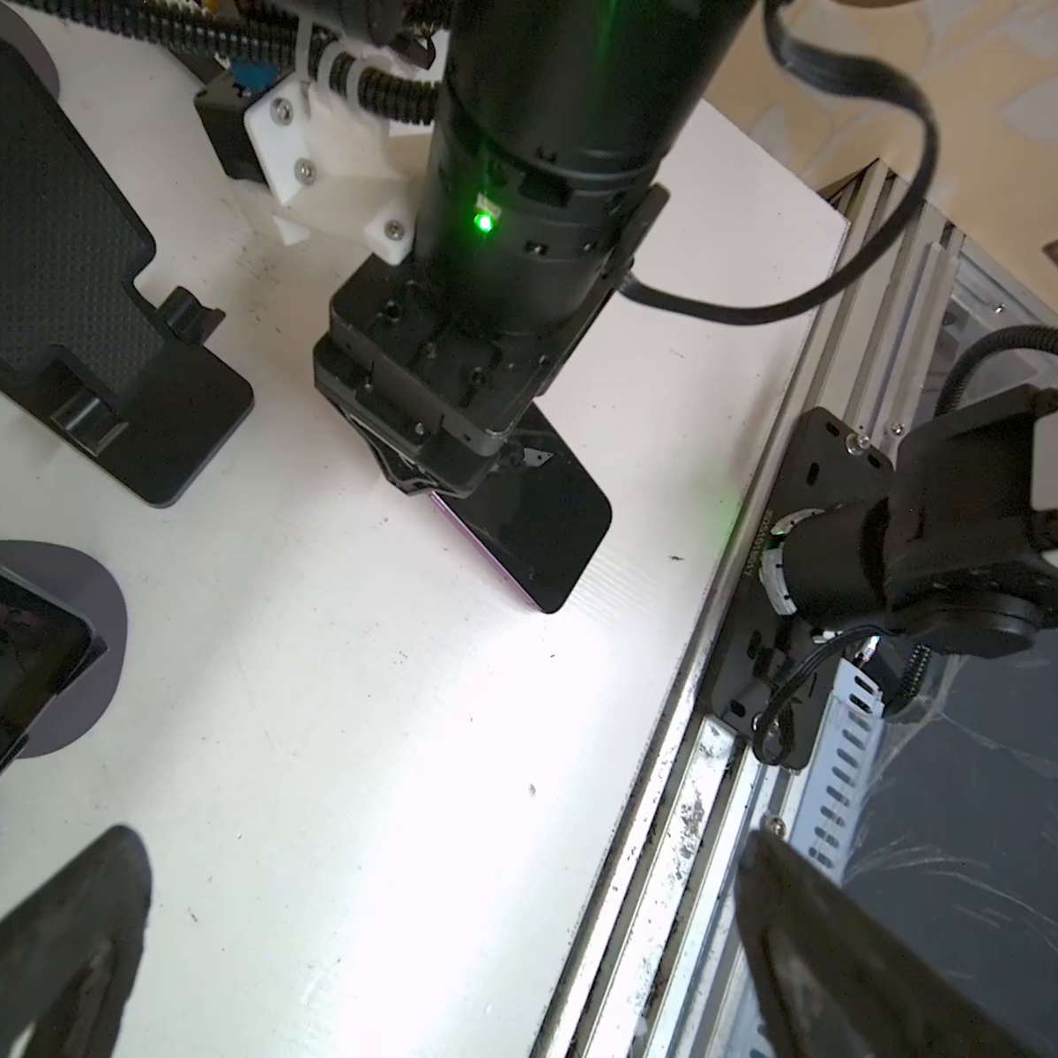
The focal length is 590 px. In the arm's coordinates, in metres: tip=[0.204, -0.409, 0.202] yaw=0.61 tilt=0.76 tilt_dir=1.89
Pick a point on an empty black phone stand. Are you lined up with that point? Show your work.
Empty black phone stand: pixel (29, 274)
Going straight down, the gripper lands at: (330, 753)
Offset right in the image ~ -0.109 m
Offset up in the image ~ 0.146 m
Image right, in the arm's axes = (cos(yaw), sin(yaw)) = (cos(0.61), sin(0.61)) = (0.820, 0.573)
Image up, in the arm's axes = (-sin(yaw), cos(yaw)) = (-0.573, 0.820)
Move = offset right * image right + offset up * image up = -0.109 * (0.820, 0.573) + 0.146 * (-0.573, 0.820) = (-0.173, 0.057) m
Goal = tip + move = (0.204, -0.409) + (-0.173, 0.057) = (0.031, -0.352) m
Distance to move = sqrt((-0.173)**2 + 0.057**2) = 0.182 m
Lined up (within 0.02 m)? 0.182 >= 0.02, so no
